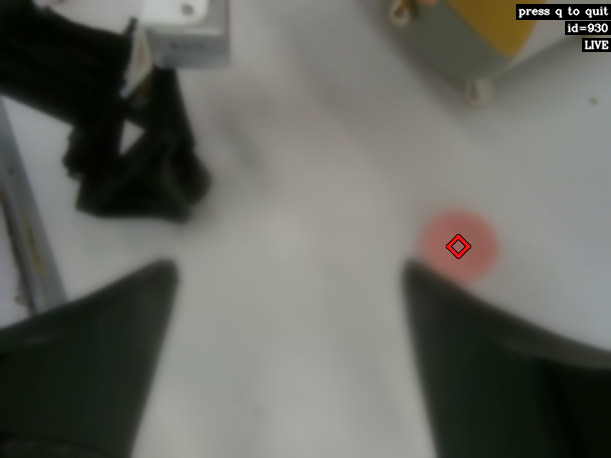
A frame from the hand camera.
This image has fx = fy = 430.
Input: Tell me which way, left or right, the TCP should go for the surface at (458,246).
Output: Right
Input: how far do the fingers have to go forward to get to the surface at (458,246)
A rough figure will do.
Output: 4in
